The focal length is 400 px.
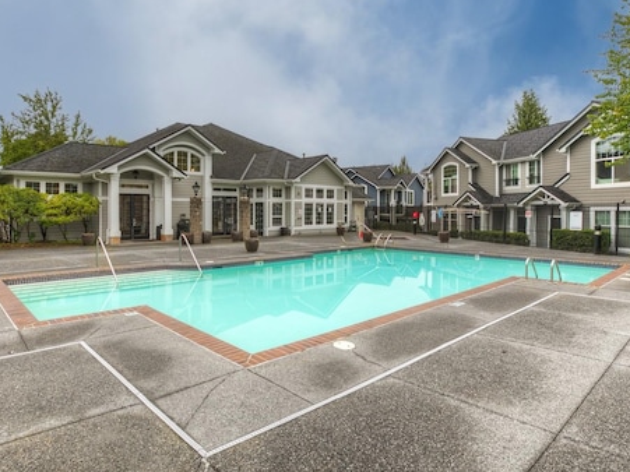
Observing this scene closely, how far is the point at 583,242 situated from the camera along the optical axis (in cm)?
1901

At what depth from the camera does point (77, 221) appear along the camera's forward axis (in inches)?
792

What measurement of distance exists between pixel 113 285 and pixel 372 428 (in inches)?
377

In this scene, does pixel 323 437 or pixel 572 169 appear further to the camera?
pixel 572 169

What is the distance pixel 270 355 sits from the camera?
16.7 feet

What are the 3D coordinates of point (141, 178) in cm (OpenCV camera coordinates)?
(-960, -324, 2140)

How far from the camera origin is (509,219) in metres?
25.1

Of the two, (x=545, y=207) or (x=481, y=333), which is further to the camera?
(x=545, y=207)

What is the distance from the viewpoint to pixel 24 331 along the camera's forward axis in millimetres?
5843

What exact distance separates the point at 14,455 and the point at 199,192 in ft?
71.2

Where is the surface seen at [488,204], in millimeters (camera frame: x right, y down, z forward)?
(10801, -2035, 25117)

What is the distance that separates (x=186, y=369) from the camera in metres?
4.63

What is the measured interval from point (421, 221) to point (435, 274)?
2157 cm

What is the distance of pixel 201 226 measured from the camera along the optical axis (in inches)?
900

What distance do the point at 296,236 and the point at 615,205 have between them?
1706 cm

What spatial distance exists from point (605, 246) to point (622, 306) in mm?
13169

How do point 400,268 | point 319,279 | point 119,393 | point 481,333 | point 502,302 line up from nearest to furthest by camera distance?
point 119,393 → point 481,333 → point 502,302 → point 319,279 → point 400,268

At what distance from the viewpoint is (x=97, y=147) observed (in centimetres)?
2372

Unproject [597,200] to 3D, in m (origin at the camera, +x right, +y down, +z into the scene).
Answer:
(13.96, -1.83, 20.07)

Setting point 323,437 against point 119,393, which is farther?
point 119,393

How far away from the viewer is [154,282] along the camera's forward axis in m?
11.7

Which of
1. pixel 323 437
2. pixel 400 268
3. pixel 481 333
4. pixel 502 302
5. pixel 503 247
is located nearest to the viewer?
pixel 323 437

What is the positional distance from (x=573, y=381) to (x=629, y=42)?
16.4 metres
